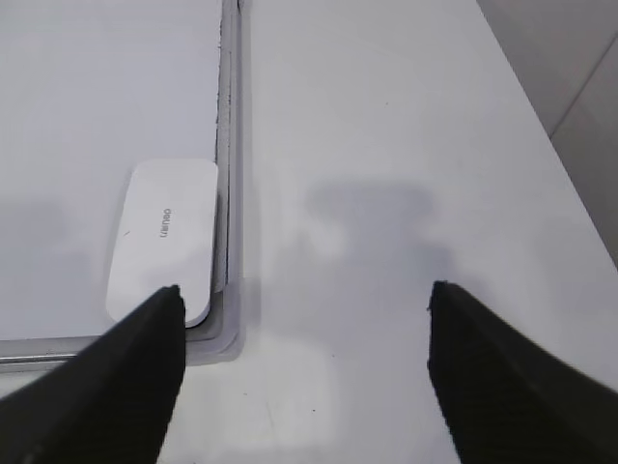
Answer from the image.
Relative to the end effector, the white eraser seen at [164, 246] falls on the left.
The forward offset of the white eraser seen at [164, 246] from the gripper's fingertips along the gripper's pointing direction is 7 in.
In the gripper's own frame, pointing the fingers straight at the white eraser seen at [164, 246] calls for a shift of 3 in left and 3 in down.
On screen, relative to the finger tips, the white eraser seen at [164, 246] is higher.
